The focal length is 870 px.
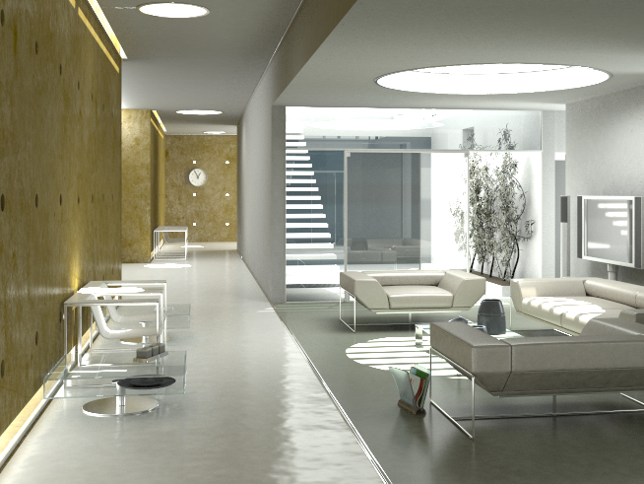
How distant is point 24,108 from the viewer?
531 centimetres

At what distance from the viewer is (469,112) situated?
1231cm

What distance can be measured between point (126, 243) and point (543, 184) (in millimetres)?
9694

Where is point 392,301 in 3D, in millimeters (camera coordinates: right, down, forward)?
(760, 634, 9456)

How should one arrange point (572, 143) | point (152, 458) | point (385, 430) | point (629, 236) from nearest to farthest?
point (152, 458) < point (385, 430) < point (629, 236) < point (572, 143)

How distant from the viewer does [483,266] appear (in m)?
15.2

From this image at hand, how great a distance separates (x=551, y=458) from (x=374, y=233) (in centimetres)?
732

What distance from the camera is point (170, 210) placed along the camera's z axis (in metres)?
26.7

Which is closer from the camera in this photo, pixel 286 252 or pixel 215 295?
pixel 286 252

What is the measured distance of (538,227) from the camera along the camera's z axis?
1268 centimetres

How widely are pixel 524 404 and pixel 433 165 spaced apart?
6383 mm

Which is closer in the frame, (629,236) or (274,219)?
(629,236)

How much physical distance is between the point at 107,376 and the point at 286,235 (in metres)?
6.36

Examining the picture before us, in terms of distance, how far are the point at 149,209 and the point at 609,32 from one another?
13725mm

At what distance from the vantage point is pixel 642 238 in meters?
9.25

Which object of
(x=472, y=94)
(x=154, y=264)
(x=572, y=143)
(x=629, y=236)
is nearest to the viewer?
(x=629, y=236)

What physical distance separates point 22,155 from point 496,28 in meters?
3.39

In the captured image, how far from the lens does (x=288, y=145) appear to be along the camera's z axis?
11979 mm

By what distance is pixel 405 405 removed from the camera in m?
6.16

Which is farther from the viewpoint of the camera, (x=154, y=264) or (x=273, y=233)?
(x=154, y=264)

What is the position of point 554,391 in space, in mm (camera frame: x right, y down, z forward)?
(1486, 953, 5608)

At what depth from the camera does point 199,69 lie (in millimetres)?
12622

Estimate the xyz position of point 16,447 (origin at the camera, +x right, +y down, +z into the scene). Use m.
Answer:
(-1.81, 1.21, 5.28)
